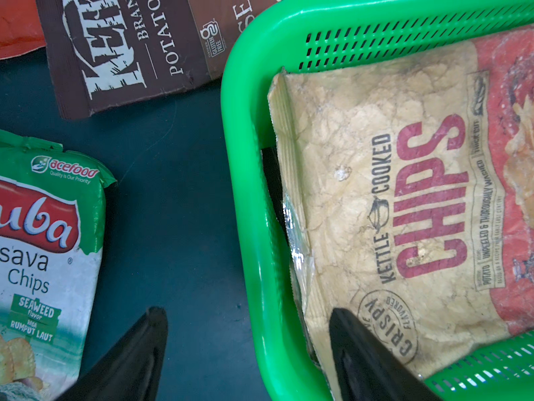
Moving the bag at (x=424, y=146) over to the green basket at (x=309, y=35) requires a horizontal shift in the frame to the left.
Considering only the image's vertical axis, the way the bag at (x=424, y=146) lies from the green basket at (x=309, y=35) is down.
